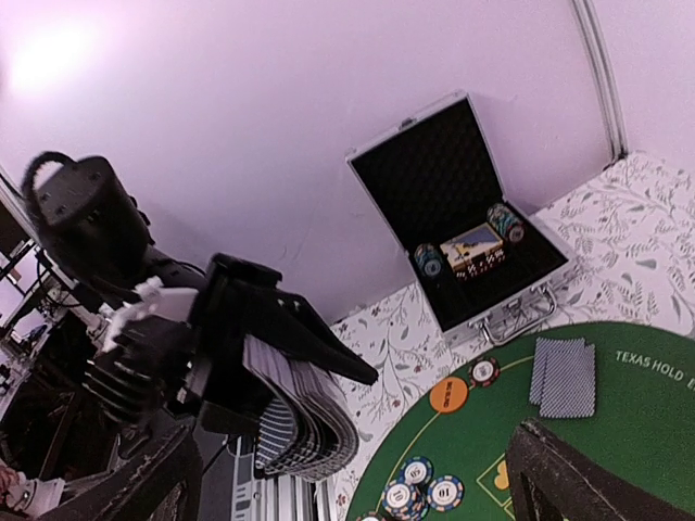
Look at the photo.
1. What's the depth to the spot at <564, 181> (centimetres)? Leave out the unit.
61.8
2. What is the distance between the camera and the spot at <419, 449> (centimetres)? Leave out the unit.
38.8
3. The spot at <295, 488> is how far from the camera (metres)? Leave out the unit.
0.425
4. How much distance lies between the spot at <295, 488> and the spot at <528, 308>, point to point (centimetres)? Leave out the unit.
39.1
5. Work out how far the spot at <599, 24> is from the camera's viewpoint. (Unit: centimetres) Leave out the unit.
43.6
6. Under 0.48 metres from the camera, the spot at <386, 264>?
Nope.
